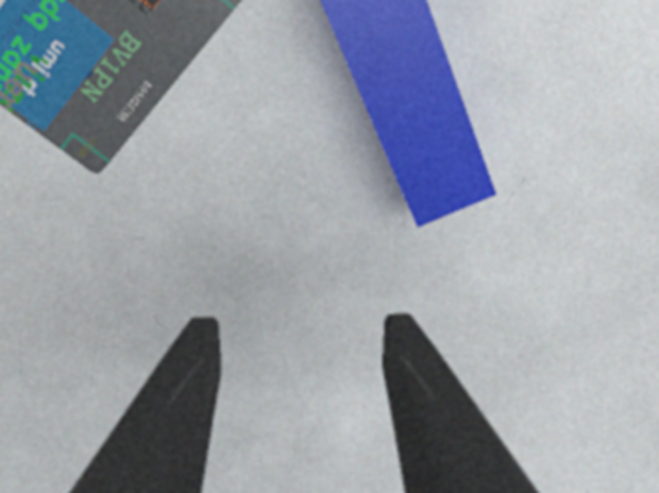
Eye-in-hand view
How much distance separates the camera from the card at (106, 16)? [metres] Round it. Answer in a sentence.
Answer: In camera coordinates, the card at (106, 16) has a depth of 0.19 metres.
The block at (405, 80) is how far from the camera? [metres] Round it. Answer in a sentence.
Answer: Looking through the camera, the block at (405, 80) is about 0.19 metres away.
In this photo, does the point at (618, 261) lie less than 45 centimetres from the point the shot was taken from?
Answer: Yes
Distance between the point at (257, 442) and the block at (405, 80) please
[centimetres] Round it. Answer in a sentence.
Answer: The direct distance between the point at (257, 442) and the block at (405, 80) works out to 17 centimetres.
